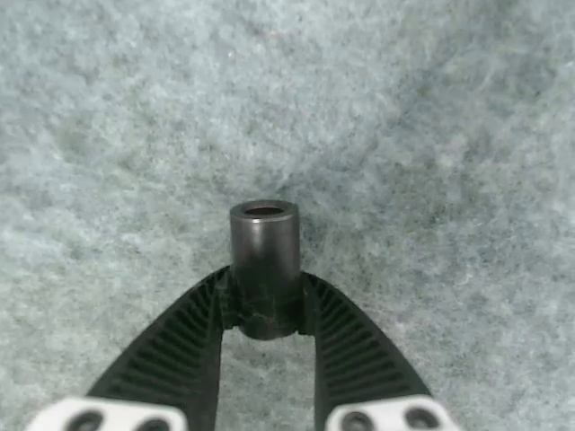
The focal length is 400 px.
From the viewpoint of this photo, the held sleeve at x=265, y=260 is one hundred five millimetres away.
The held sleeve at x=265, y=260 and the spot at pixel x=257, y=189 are twenty-seven millimetres apart.
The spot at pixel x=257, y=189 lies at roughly one hundred twenty-three millimetres from the camera.
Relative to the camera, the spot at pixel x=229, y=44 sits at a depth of one hundred fifteen millimetres.
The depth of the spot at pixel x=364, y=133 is one hundred twenty-two millimetres.
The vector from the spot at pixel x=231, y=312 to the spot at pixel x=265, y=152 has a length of forty-seven millimetres.
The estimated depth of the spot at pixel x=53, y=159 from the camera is one hundred seventeen millimetres.
